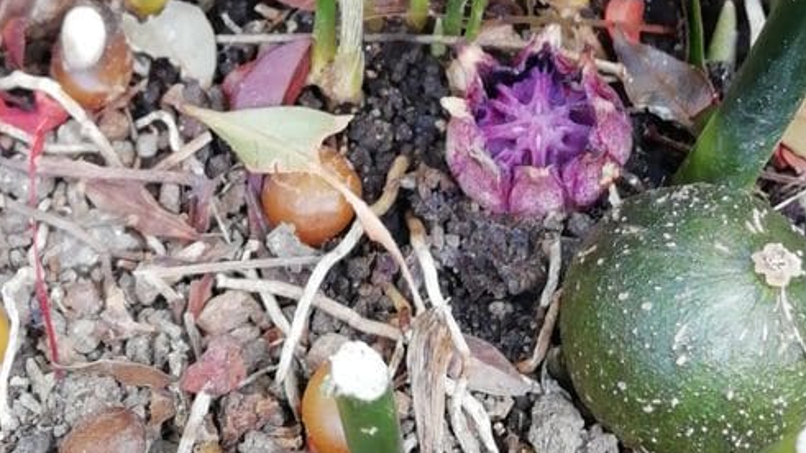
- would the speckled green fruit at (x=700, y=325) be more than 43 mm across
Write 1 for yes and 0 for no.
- 0
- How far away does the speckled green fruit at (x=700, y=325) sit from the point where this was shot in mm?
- Approx. 260 mm.
